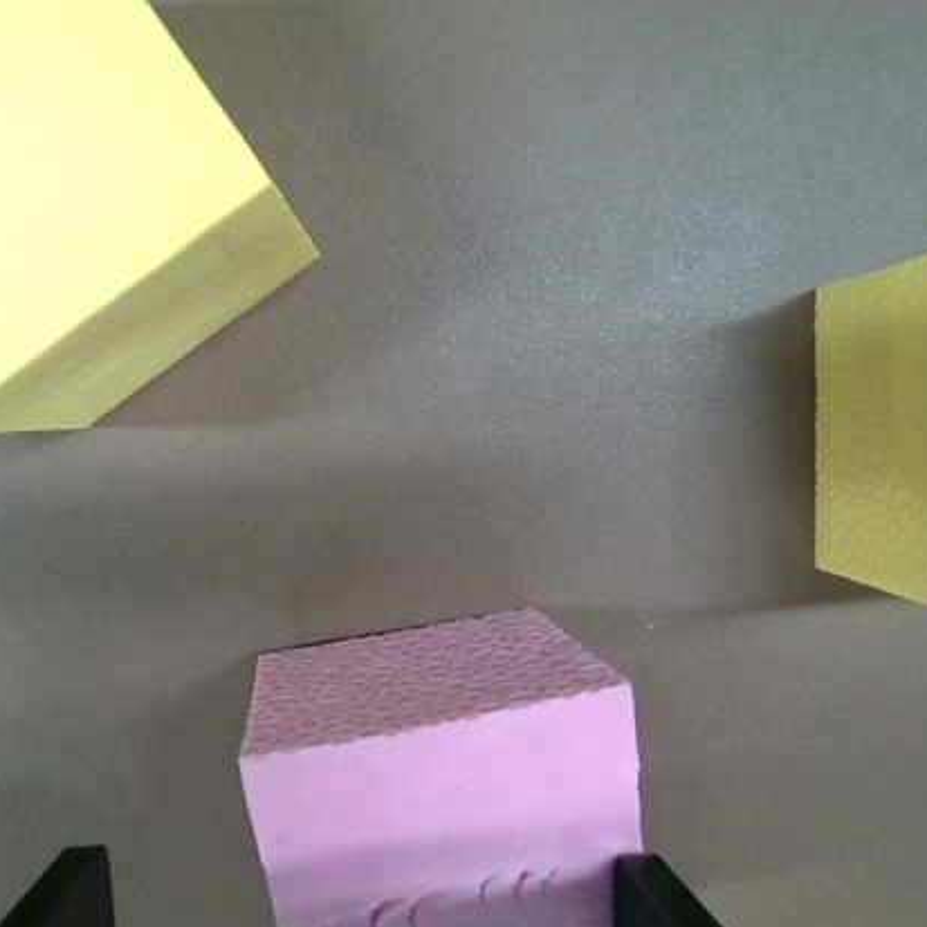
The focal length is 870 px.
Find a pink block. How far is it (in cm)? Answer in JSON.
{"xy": [443, 773], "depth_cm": 13.3}
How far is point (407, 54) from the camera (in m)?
0.173
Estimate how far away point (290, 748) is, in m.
0.131
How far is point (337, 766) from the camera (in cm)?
13.1
